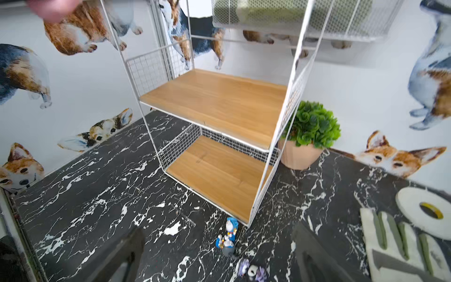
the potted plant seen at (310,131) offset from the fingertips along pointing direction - 0.289m
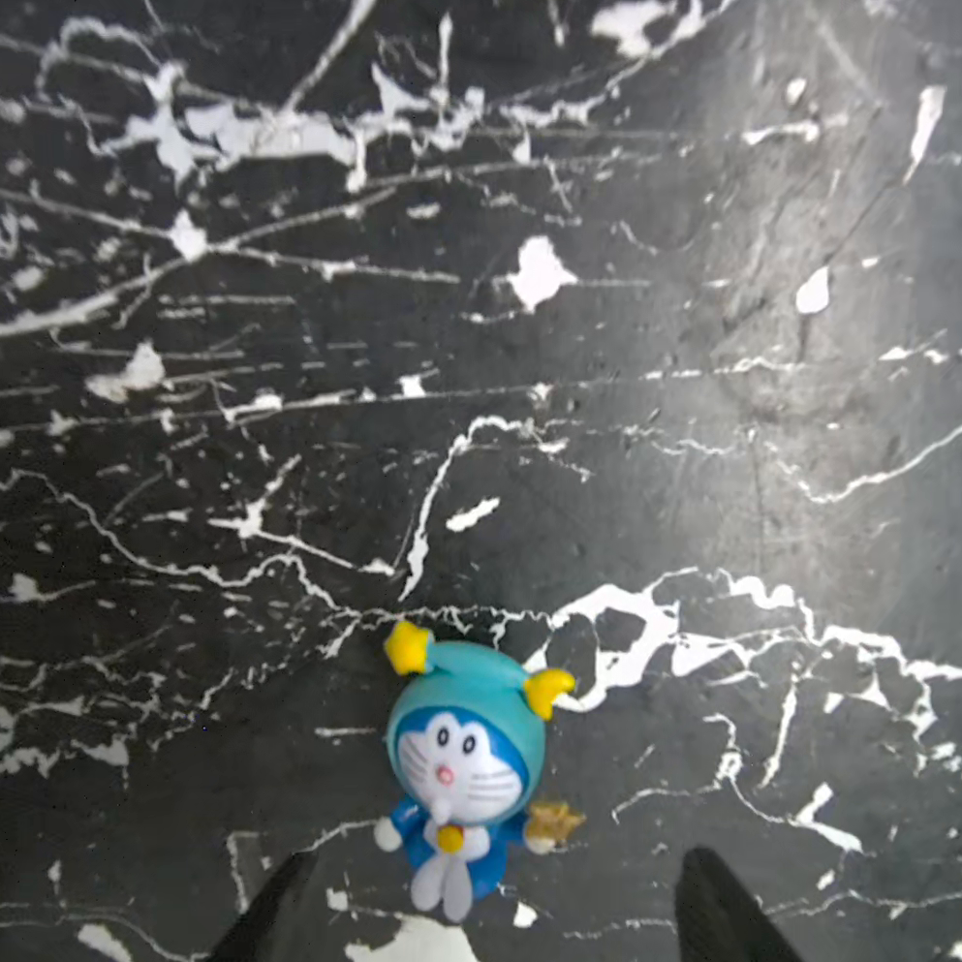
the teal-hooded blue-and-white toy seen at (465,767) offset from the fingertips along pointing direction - 0.019m
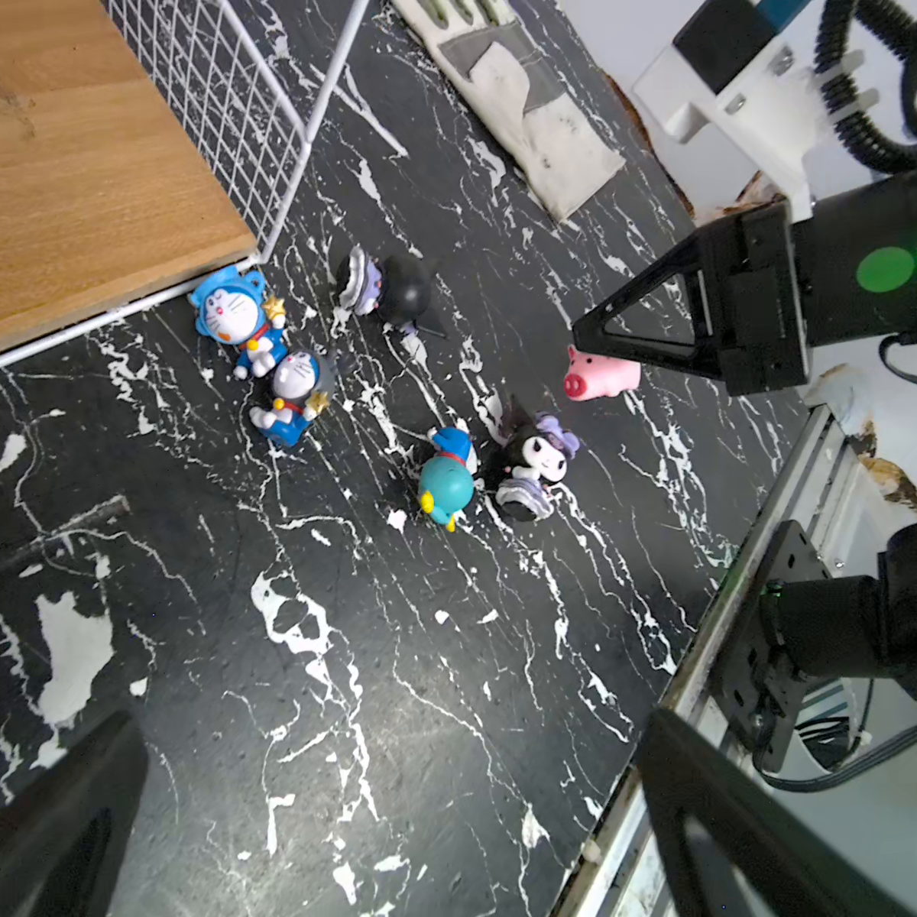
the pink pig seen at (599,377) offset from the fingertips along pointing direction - 0.205m
